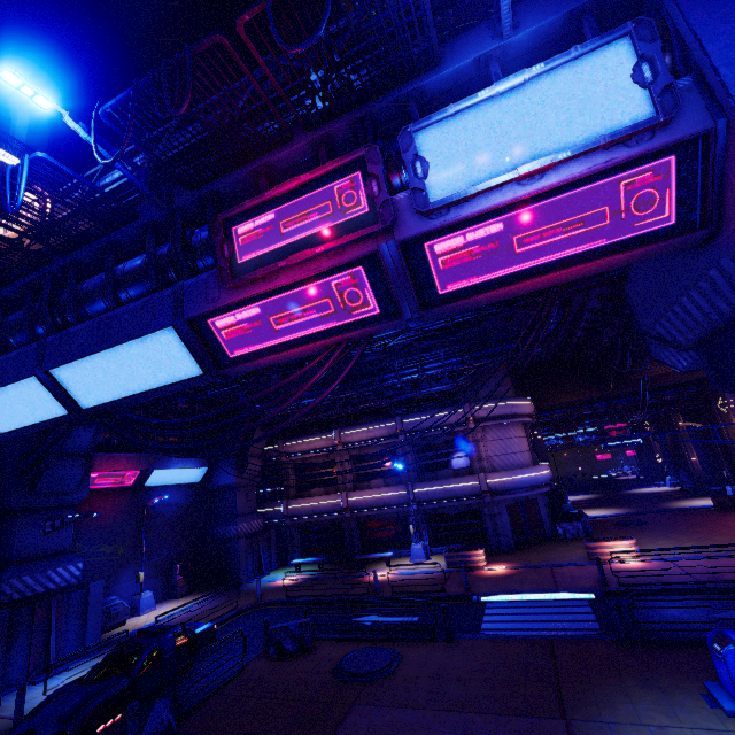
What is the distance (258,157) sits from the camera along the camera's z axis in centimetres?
813

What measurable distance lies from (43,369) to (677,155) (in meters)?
14.3

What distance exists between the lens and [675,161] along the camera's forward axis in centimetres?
539

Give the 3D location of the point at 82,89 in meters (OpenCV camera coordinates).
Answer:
(-32.86, -32.06, 42.31)

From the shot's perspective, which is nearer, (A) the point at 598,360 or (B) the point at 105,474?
(B) the point at 105,474

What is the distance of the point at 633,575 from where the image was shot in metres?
14.5

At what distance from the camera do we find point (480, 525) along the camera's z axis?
78.5ft

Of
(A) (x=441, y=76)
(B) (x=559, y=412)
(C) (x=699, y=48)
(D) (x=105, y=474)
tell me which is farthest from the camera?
(B) (x=559, y=412)

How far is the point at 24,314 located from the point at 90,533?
14849mm

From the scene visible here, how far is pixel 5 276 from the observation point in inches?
425

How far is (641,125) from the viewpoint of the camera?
16.8ft

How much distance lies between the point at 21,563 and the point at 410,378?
59.9ft

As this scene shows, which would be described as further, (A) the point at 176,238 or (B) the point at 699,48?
(A) the point at 176,238

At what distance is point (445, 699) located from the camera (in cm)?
905

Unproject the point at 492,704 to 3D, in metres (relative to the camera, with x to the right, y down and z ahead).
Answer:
(2.93, 7.92, 8.63)

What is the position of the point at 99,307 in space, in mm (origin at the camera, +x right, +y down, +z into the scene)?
(-7297, -1641, 10000)

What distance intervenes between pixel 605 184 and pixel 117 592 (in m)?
27.7

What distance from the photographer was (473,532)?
24.0 metres

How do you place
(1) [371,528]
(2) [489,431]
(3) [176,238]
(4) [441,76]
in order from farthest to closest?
1. (1) [371,528]
2. (2) [489,431]
3. (3) [176,238]
4. (4) [441,76]

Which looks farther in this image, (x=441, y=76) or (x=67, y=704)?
(x=67, y=704)

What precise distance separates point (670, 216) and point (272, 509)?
29.0 m

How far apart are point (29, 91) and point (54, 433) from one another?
8812 mm

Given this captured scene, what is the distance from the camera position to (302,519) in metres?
27.7
